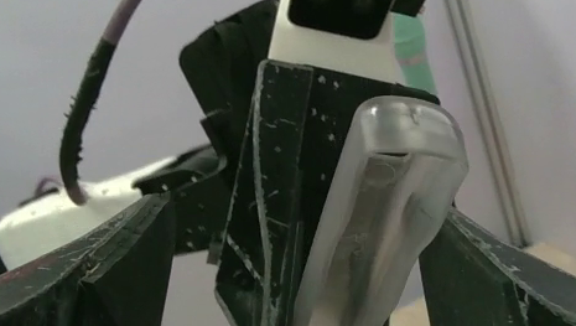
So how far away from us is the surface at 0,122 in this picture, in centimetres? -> 79 centimetres.
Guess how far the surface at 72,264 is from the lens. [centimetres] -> 9 centimetres.
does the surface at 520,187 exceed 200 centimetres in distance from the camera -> No.
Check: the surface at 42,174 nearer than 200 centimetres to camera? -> Yes.
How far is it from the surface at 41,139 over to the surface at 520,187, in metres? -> 0.84 metres.
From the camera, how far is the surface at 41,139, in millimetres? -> 807 millimetres.
